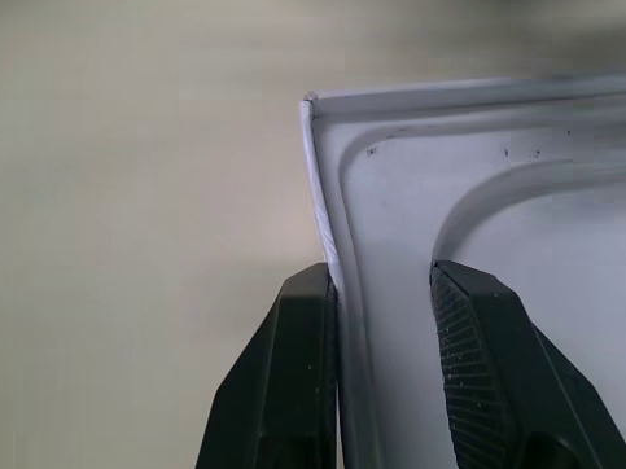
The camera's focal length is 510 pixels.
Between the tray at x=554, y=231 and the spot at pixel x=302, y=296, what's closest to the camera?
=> I'd say the spot at pixel x=302, y=296.
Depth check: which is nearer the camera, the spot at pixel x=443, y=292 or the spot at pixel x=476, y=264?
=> Should be the spot at pixel x=443, y=292.
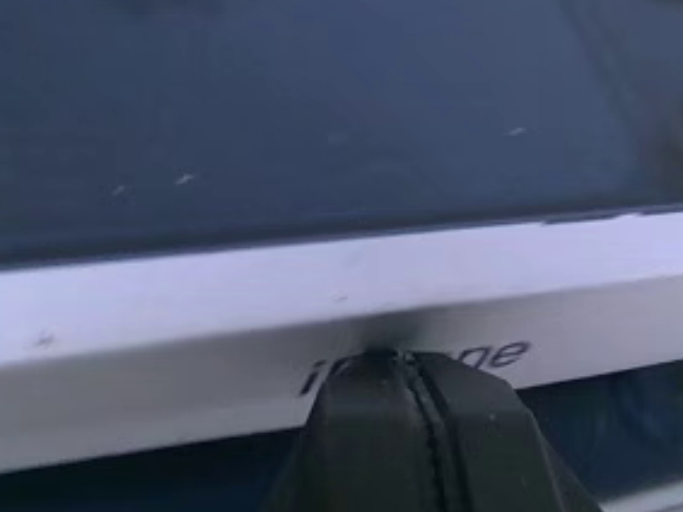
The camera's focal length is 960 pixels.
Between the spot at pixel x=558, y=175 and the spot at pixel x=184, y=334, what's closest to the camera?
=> I'd say the spot at pixel x=184, y=334.
